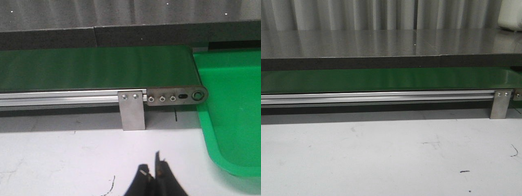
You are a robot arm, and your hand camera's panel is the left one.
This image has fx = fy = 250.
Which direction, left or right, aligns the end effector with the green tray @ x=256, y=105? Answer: Right, as far as I can tell.
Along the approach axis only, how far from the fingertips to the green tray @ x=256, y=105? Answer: Looks like 0.286 meters.
